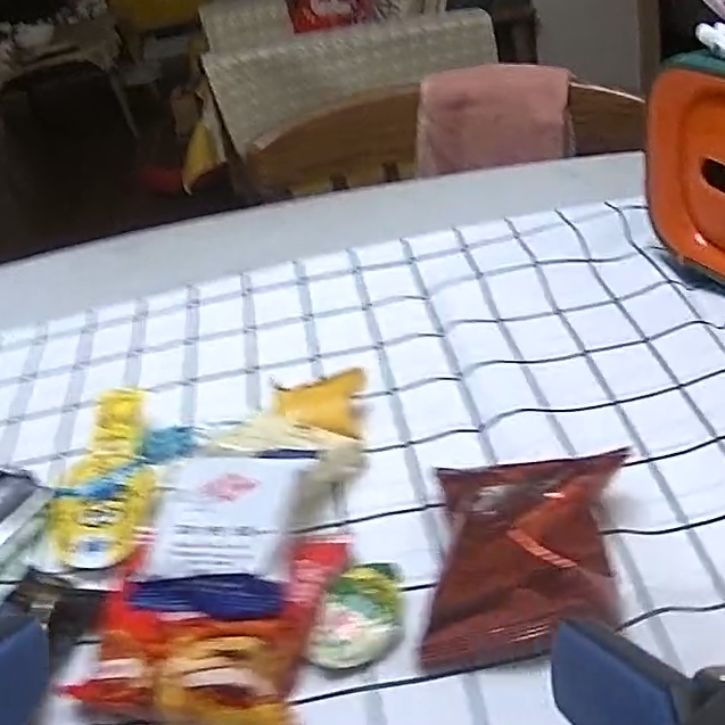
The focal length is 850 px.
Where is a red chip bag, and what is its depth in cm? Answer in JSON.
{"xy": [527, 563], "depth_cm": 30.0}
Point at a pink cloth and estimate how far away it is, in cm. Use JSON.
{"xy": [483, 116], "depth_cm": 78.8}
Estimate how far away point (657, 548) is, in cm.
34.2
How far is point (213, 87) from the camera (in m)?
1.892
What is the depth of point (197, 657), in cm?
30.0
